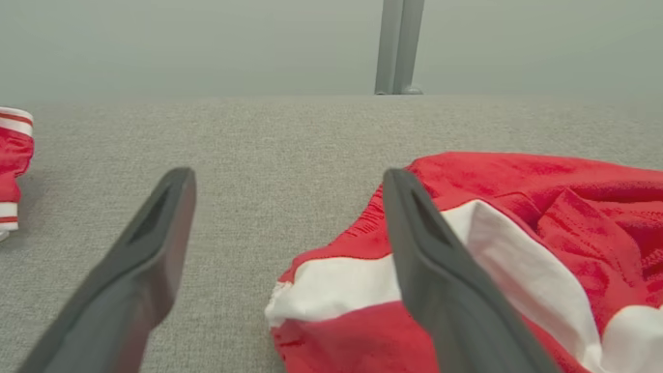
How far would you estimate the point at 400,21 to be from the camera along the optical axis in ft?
2.526

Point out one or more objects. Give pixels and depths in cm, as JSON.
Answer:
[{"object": "garment", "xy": [623, 232], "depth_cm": 25.2}]

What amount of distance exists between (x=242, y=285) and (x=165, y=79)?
59.8 centimetres

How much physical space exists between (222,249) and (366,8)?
1.884 feet

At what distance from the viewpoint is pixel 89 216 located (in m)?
0.298

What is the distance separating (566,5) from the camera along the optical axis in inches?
30.95

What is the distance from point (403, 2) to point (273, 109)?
410 millimetres

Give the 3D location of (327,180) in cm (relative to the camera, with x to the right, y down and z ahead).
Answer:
(-0.3, -0.5, 34.6)

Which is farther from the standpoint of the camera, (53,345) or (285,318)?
(285,318)

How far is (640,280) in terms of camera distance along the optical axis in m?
0.239

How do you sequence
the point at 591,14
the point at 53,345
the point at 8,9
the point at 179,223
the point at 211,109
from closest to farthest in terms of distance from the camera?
the point at 53,345 < the point at 179,223 < the point at 211,109 < the point at 8,9 < the point at 591,14

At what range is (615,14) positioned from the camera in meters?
0.802

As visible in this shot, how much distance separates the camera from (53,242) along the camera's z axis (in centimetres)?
27.8

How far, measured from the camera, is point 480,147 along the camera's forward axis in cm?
40.1

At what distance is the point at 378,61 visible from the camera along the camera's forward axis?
795 mm

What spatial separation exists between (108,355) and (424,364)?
5.13 inches

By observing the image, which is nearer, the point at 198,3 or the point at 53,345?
the point at 53,345

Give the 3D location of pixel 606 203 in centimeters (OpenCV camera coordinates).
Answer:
(14.9, 0.9, 27.6)
